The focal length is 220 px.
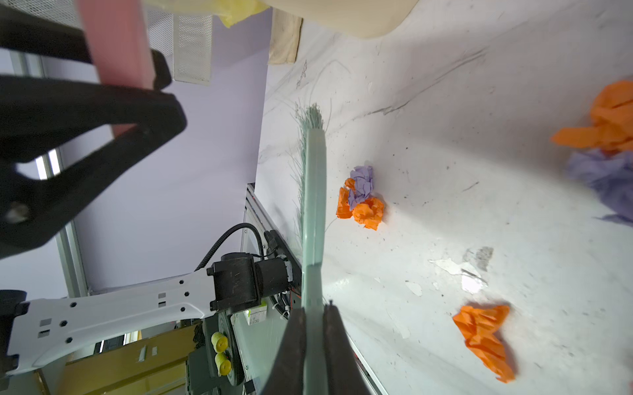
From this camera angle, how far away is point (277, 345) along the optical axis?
1.648 feet

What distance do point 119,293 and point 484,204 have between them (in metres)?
0.405

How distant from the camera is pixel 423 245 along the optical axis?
20.9 cm

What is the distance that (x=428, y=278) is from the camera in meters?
0.205

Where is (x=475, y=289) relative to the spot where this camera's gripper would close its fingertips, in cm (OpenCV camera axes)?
(12.9, 2.2, 7.9)

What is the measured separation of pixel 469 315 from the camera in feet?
0.568

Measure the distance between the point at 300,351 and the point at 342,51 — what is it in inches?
12.62

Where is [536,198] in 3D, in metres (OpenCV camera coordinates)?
(0.145, 0.004, 0.143)

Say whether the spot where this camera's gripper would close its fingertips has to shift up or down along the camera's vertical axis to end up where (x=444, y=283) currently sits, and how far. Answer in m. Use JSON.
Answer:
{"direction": "down", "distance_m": 0.025}

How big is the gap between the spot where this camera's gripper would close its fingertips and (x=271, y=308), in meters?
0.495

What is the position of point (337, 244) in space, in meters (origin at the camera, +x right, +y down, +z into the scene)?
(0.035, 0.070, 0.316)

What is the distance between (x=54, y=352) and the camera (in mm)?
234

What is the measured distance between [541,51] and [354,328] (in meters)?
0.306

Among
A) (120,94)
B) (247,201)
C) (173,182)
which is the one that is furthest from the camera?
(247,201)

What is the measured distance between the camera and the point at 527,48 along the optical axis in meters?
0.144

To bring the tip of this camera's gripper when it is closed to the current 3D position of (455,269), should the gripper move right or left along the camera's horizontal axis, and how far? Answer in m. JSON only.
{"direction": "right", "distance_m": 0.120}

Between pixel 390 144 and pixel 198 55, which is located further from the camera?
pixel 198 55

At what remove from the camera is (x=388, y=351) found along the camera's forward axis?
0.244 metres

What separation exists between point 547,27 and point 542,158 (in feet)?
0.247

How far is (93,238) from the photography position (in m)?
0.528

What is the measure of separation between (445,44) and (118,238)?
2.425 ft

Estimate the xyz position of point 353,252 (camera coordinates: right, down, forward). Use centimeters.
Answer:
(5.4, 7.5, 28.9)

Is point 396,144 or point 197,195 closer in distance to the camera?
point 396,144

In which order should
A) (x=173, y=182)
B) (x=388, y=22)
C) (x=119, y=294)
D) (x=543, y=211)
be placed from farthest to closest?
(x=173, y=182)
(x=119, y=294)
(x=388, y=22)
(x=543, y=211)

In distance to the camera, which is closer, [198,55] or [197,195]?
[198,55]

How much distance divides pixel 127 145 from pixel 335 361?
0.342 feet

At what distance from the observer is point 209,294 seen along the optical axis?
1.053 feet
